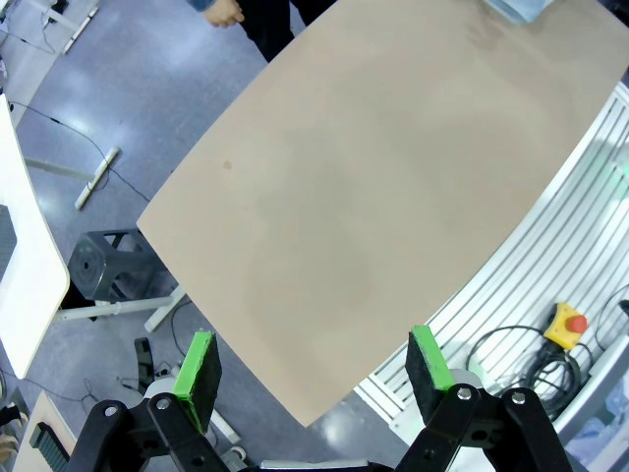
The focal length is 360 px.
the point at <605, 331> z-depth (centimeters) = 61
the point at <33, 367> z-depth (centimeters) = 209
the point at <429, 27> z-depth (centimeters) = 63
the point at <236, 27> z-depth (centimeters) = 178
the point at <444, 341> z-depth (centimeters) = 72
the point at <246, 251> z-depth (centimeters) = 70
